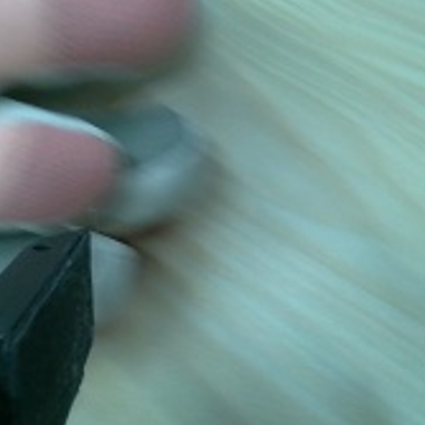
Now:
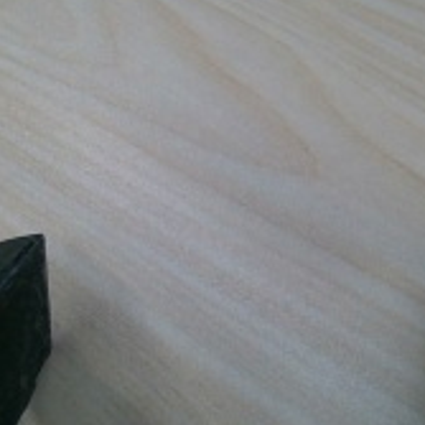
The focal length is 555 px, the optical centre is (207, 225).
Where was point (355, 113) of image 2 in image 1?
[406, 180]
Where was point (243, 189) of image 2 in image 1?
[310, 242]
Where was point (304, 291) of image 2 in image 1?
[358, 329]
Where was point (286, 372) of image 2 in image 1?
[342, 393]
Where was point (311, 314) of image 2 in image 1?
[364, 348]
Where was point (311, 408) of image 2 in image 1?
[362, 423]
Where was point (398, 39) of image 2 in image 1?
out of view
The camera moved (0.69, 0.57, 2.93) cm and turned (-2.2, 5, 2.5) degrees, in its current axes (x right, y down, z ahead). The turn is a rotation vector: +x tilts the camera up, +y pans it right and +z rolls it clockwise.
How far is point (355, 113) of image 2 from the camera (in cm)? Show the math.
In image 1: (406, 180)
Lens distortion: small
Without the rotation = (406, 180) rotated by (2.2, -5, -2.5) degrees = (351, 153)
Parallax in y = 153 - 113 = 40 px
Pixels from centre = 153 - 225 = -72 px
Depth = (focal length × move down - pixels from centre × move ahead) / parallax = (555 × 0.57 - (-72) × 2.93) / 40 = (316.35 - (-210.96)) / 40 = 527.31 / 40 = 13.2 cm
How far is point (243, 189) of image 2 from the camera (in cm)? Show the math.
In image 1: (310, 242)
Lens distortion: small
Without the rotation = (310, 242) rotated by (2.2, -5, -2.5) degrees = (261, 217)
Parallax in y = 217 - 189 = 28 px
Pixels from centre = 217 - 225 = -8 px
Depth = (focal length × move down - pixels from centre × move ahead) / parallax = (555 × 0.57 - (-8) × 2.93) / 28 = (316.35 - (-23.44)) / 28 = 339.79 / 28 = 12.1 cm
